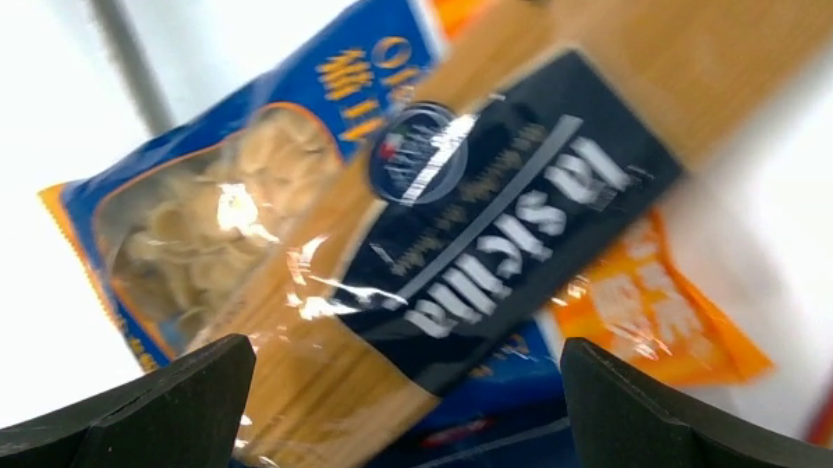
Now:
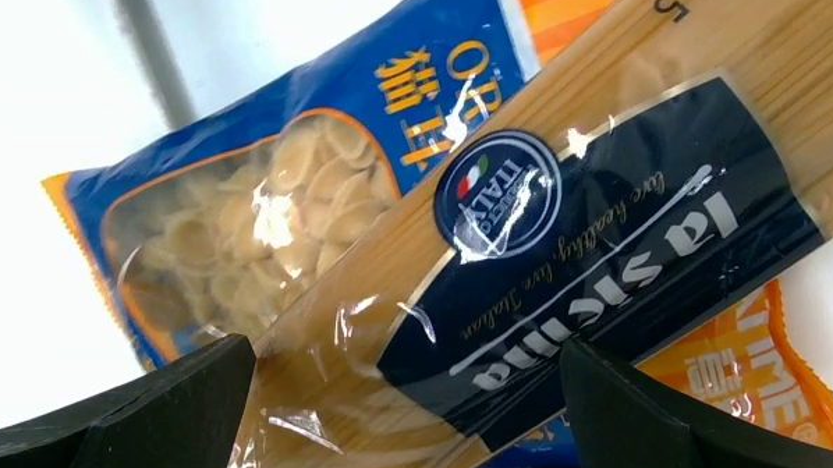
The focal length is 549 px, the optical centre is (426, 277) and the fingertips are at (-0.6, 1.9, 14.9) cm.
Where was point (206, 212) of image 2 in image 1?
[185, 202]
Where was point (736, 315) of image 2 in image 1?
[625, 244]
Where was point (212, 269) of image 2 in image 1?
[192, 256]
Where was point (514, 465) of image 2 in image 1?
[465, 412]
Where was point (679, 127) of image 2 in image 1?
[549, 89]
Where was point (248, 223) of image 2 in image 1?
[221, 208]
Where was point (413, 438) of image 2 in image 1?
[364, 376]
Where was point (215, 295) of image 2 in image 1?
[196, 281]
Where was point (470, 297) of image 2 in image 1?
[397, 240]
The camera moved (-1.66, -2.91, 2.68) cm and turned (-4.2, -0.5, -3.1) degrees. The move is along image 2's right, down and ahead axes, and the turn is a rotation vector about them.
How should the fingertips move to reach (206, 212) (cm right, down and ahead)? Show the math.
Same point in image 1: (185, 202)
Lens distortion: small
With the camera's turn undone = (185, 202) rotated by (4.2, 0.5, 3.1) degrees = (193, 148)
Parallax in y = 148 - 212 = -64 px
Pixels from centre = 148 - 277 = -129 px
Depth = (focal length × move down - pixels from centre × move ahead) / parallax = (549 × (-2.91) - (-129) × 2.68) / (-64) = (-1597.59 - (-345.72)) / (-64) = -1251.87 / (-64) = 19.6 cm
Right of the camera = (x - centre x) × depth / focal length = (206 - 426) × 19.6 / 549 = -7.9 cm
Down from the camera = (y - centre y) × depth / focal length = (212 - 277) × 19.6 / 549 = -2.3 cm
From the fingertips = (right, down, depth) - fingertips = (-7.9, -2.3, 19.6) - (-0.6, 1.9, 14.9) = (-7.3, -4.2, 4.7) cm
If I closed now, would that point be between the fingertips? no
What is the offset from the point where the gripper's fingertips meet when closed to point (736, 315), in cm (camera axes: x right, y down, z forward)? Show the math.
Same point in image 1: (625, 244)
Lens distortion: small
With the camera's turn undone = (625, 244) rotated by (4.2, 0.5, 3.1) degrees = (634, 214)
Parallax in x = 634 - 736 = -102 px
Pixels from centre = 634 - 426 = 208 px
Depth = (focal length × move right - pixels from centre × move ahead) / parallax = (549 × (-1.66) - 208 × 2.68) / (-102) = (-911.34 - 557.44) / (-102) = -1468.78 / (-102) = 14.4 cm
Right of the camera = (x - centre x) × depth / focal length = (736 - 426) × 14.4 / 549 = 8.1 cm
Down from the camera = (y - centre y) × depth / focal length = (315 - 277) × 14.4 / 549 = 1.0 cm
From the fingertips = (right, down, depth) - fingertips = (8.1, 1.0, 14.4) - (-0.6, 1.9, 14.9) = (8.7, -0.9, -0.5) cm
If I closed now, would that point be between the fingertips? no
